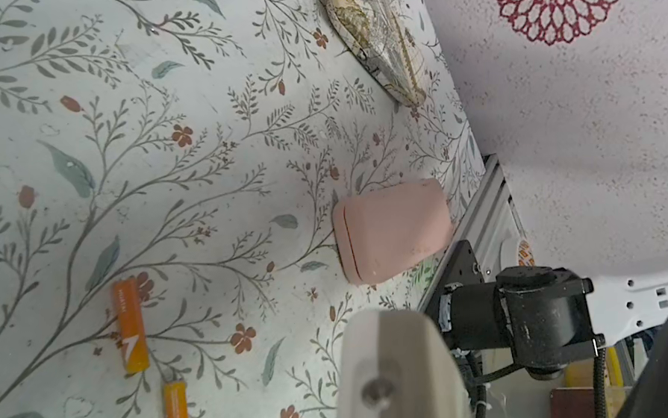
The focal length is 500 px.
How far off is pixel (x=216, y=102) from pixel (x=487, y=80), in inches? Reply in plain English.
Answer: Somewhere around 19.3 inches.
Is distance camera to pixel (x=487, y=115) smaller than 10 inches? Answer yes or no.
Answer: No
How far away does pixel (x=216, y=102) sit from the point where this was shot, in inches? Reply in plain English.
Answer: It's roughly 13.7 inches from the lens.
Tell me: pixel (x=541, y=278) or pixel (x=473, y=20), which is nearer the camera? Reply in plain English.
Answer: Pixel (x=541, y=278) is the nearer one.
How much further from the camera does pixel (x=595, y=9) appear to be than pixel (x=354, y=183), in inches? Reply in plain English.
Answer: That's about 5.6 inches.
What distance separates pixel (x=595, y=9) from pixel (x=473, y=20), in inches? Reply in plain English.
Answer: Looks like 6.6 inches.
